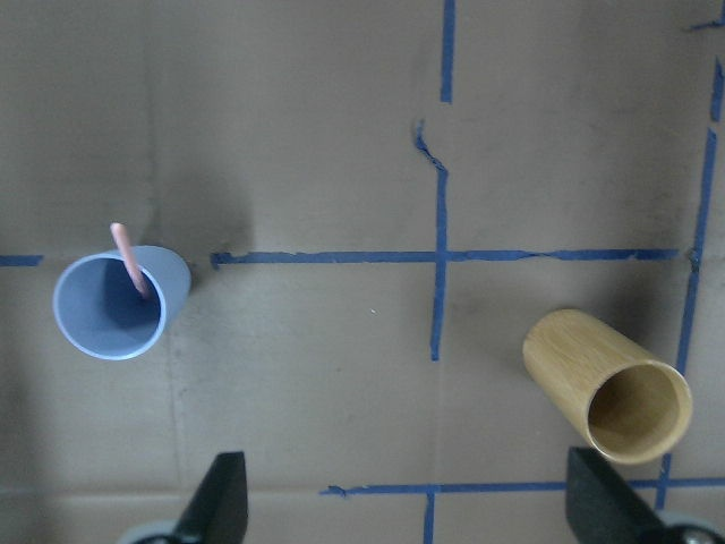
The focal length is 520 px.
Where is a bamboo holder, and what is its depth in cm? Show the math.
Pixel: (625, 399)
Edge pixels: (533, 326), (676, 443)
Size in pixels = √((676 - 533)² + (443 - 326)²) = 185 px
Real size ≈ 14.6 cm
Depth = focal length × real size / size in pixels = 520 × 14.6 / 185 = 41.0 cm
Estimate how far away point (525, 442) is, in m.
0.52
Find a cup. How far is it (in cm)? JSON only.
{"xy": [102, 312], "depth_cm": 41.5}
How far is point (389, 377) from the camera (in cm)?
50.1
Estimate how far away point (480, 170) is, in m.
0.46
